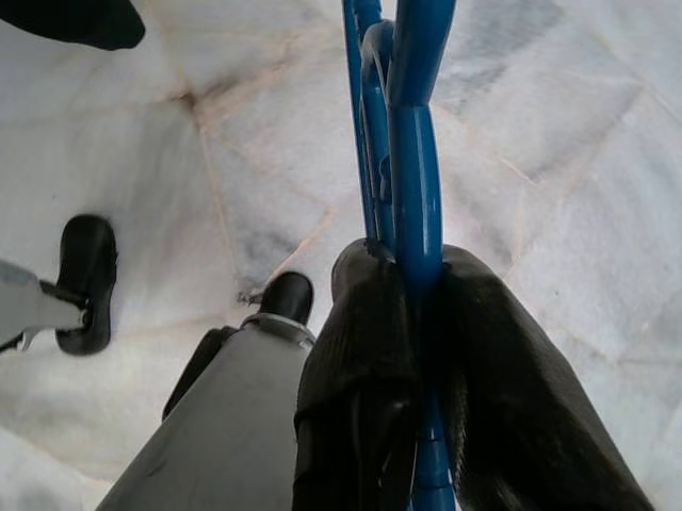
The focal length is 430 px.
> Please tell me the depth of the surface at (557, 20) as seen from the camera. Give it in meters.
0.677 m
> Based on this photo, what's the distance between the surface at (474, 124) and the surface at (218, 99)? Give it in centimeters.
38.6 cm
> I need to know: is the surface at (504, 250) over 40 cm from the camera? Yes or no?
Yes
